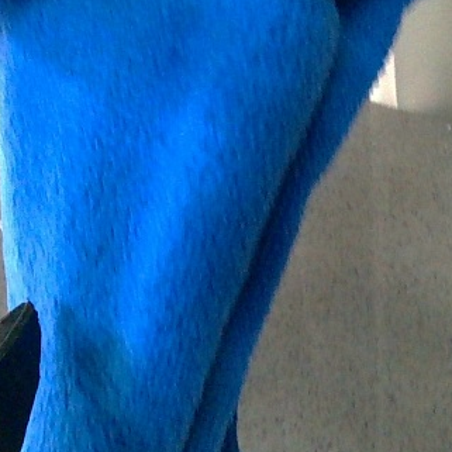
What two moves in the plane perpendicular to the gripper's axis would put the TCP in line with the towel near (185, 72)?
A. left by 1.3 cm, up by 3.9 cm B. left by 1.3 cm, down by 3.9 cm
A. left by 1.3 cm, up by 3.9 cm
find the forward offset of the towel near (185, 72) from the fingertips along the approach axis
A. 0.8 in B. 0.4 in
A. 0.8 in
